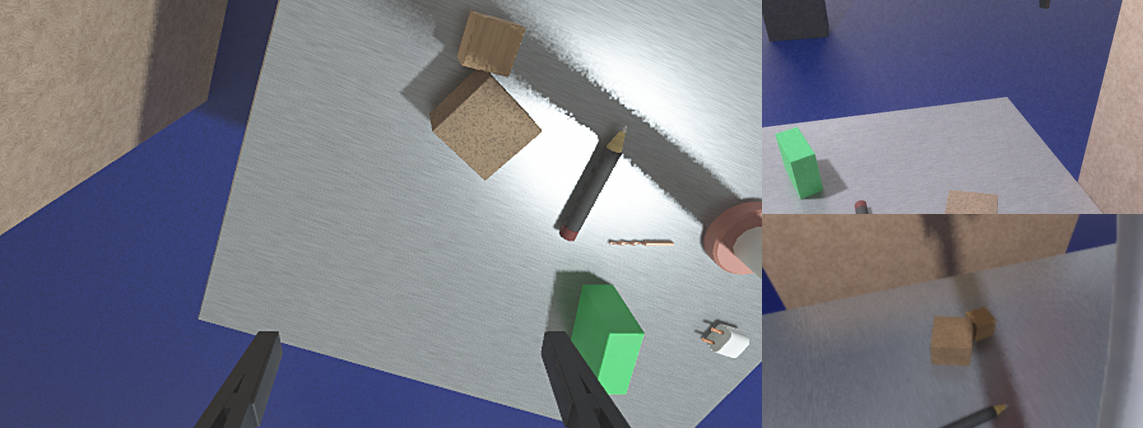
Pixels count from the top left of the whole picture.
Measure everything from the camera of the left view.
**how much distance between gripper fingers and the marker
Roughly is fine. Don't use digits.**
Four hundred seven millimetres

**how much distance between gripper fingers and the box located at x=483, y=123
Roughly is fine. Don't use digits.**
Three hundred six millimetres

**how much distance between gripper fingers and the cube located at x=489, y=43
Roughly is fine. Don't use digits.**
Three hundred fourteen millimetres

